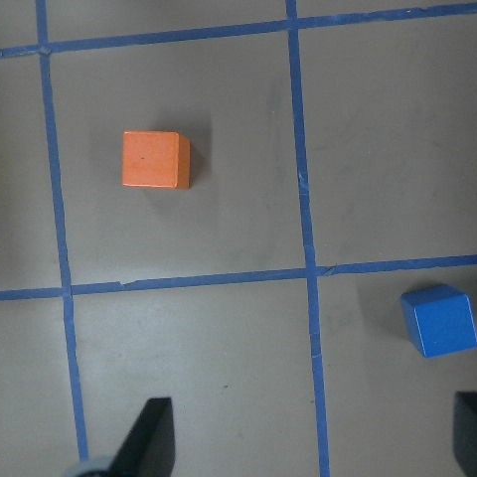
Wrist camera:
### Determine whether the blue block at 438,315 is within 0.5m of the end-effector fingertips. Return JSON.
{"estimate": true}

